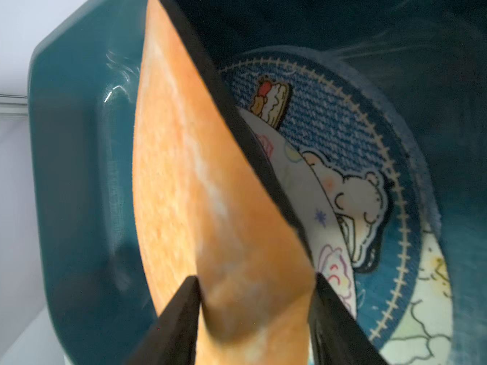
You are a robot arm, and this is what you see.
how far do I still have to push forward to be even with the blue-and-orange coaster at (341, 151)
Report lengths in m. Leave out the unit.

0.038

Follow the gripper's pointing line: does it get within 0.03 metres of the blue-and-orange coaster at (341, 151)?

No.

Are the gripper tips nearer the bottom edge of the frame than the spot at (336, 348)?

No.

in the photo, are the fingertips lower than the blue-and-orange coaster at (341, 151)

Yes.

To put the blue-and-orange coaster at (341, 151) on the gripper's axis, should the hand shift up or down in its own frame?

up

